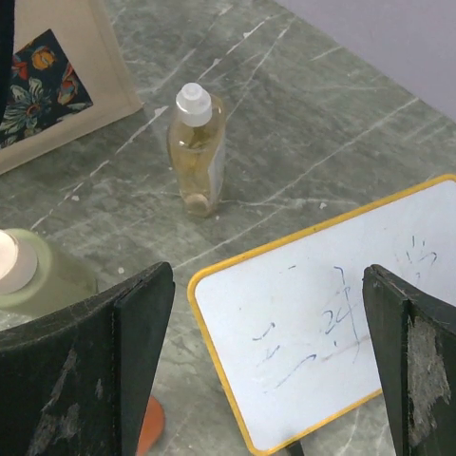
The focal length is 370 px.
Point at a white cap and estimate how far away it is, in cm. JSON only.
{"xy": [4, 260], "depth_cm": 28.3}
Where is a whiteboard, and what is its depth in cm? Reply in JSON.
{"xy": [278, 309], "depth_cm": 34.6}
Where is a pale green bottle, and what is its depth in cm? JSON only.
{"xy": [23, 275], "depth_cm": 29.7}
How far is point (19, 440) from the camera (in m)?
0.06
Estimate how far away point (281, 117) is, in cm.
54.5
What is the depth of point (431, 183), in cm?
37.9
